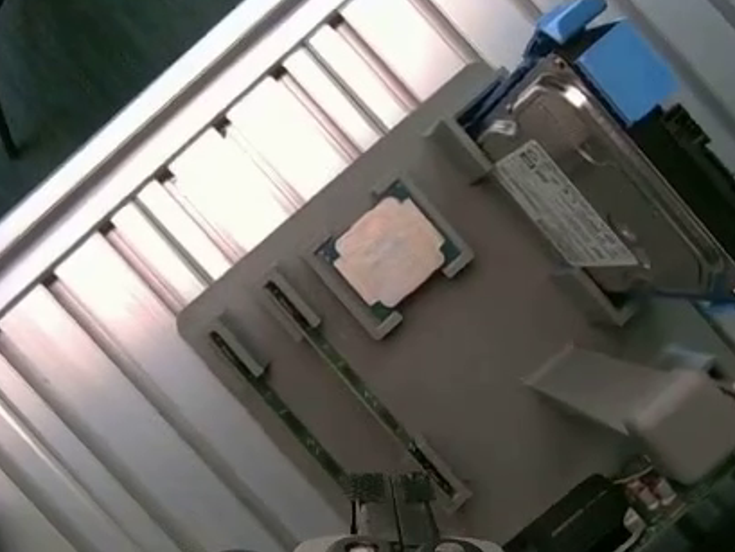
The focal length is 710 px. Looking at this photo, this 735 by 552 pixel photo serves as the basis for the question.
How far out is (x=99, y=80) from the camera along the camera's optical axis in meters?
1.16

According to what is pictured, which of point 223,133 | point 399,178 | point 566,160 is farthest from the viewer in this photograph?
point 223,133

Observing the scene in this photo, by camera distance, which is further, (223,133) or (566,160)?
(223,133)

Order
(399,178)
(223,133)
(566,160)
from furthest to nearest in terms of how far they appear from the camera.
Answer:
(223,133) → (399,178) → (566,160)

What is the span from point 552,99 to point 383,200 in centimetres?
12.9

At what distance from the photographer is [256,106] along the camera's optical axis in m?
0.36

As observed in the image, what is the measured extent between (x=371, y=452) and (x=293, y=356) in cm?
6.2

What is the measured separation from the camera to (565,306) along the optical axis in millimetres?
362

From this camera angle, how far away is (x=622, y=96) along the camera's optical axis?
0.21m

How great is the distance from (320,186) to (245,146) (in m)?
0.04

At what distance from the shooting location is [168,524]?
14.21 inches

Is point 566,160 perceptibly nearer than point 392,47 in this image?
Yes

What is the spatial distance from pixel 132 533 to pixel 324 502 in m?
0.10

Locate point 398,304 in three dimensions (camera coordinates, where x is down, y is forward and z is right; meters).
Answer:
(0.014, 0.356, 0.015)

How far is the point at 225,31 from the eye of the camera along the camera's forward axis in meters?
0.36

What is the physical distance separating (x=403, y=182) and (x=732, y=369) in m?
0.20

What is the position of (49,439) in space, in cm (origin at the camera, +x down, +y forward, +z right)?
(8.4, 35.9, -16.4)

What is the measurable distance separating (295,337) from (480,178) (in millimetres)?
117

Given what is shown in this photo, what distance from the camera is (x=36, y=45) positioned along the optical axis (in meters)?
1.16

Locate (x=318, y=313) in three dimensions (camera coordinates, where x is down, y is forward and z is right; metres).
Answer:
(0.019, 0.355, -0.024)

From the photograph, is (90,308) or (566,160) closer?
(566,160)

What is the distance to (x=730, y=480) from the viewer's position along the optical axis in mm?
375

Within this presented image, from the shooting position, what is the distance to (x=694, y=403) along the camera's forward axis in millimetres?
227
